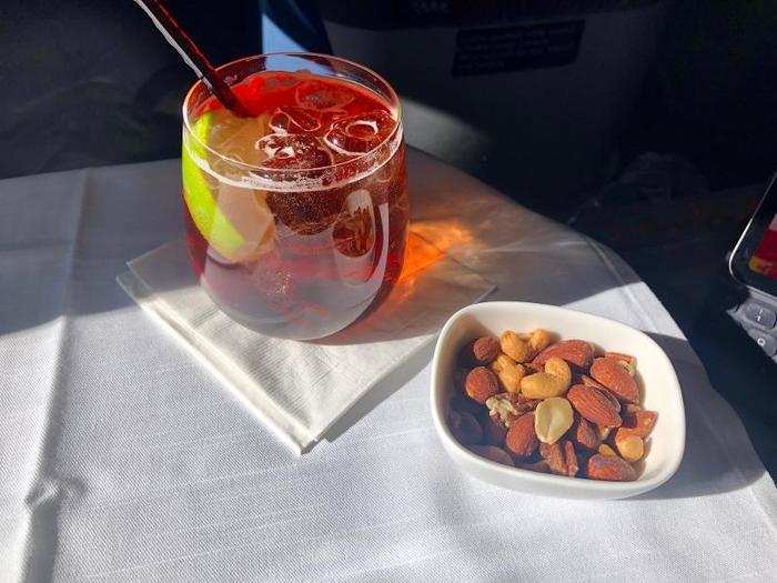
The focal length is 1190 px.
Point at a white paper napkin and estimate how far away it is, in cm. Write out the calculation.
Location: (314, 364)
Edges: (144, 308), (491, 288)
Span in the image = √((491 − 144)² + (308 − 288)²) = 348 px
Real span ≈ 14.3 cm
Distance from the camera = focal length × real span ÷ span in the image = 1190 × 14.3 ÷ 348 = 48.9 cm
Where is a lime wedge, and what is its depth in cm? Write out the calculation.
Location: (223, 201)
Edges: (192, 126), (252, 259)
Span in the image = √((252 − 192)² + (259 − 126)²) = 146 px
Real span ≈ 5.4 cm
Distance from the camera = focal length × real span ÷ span in the image = 1190 × 5.4 ÷ 146 = 44.0 cm
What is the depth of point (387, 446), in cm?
45.5
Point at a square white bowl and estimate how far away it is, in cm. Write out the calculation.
Location: (565, 329)
Edges: (434, 351), (683, 438)
Span in the image = √((683 − 434)² + (438 − 351)²) = 264 px
Real span ≈ 10.0 cm
Distance from the camera = focal length × real span ÷ span in the image = 1190 × 10.0 ÷ 264 = 45.1 cm
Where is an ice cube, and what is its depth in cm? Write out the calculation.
Location: (360, 132)
Edges: (326, 143), (395, 121)
Span in the image = √((395 − 326)² + (143 − 121)²) = 72 px
Real span ≈ 2.8 cm
Distance from the camera = focal length × real span ÷ span in the image = 1190 × 2.8 ÷ 72 = 46.3 cm
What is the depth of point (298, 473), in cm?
44.5
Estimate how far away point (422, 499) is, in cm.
43.8
